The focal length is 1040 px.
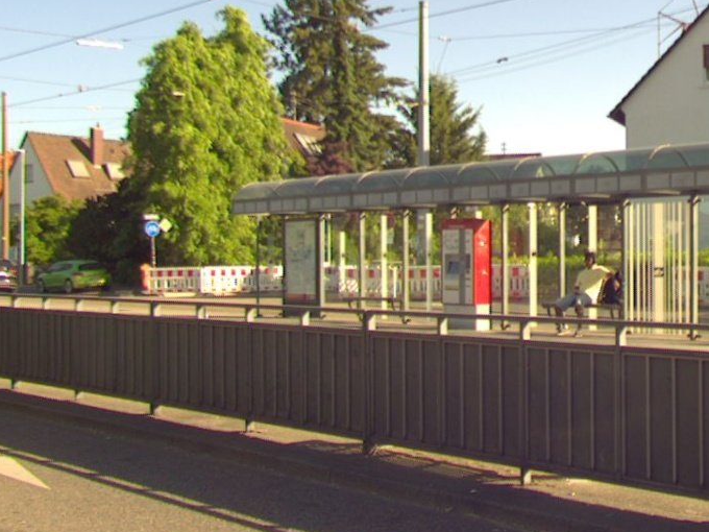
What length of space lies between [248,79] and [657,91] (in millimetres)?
21729

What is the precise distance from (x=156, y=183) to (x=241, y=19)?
9516 mm

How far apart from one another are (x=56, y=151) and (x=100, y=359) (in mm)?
70467

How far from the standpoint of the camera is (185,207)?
4641cm

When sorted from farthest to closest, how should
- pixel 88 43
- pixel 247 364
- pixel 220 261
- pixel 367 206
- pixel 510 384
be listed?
pixel 220 261 → pixel 88 43 → pixel 367 206 → pixel 247 364 → pixel 510 384

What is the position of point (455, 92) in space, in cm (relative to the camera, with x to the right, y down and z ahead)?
(642, -1071, 6567)

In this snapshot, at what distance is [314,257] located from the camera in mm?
23284

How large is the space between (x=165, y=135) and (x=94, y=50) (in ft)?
30.7

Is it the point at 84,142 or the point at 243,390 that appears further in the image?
the point at 84,142

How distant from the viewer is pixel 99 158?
259 feet

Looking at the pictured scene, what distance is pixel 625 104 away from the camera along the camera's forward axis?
118 ft

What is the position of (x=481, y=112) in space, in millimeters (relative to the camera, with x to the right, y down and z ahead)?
(7962, -9373, 64532)

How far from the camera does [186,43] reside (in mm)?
51123

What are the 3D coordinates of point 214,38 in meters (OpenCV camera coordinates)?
(-6.39, -10.51, 51.03)

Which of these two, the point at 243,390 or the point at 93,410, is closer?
the point at 243,390

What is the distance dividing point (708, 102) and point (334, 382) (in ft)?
101

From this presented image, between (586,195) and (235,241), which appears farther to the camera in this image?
(235,241)

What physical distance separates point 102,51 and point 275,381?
3301 centimetres

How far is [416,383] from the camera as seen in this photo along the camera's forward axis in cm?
667

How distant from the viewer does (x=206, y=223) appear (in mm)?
47568

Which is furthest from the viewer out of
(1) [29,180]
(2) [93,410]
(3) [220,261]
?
(1) [29,180]

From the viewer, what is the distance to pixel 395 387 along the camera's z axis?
271 inches

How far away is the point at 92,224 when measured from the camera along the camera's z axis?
53.4m
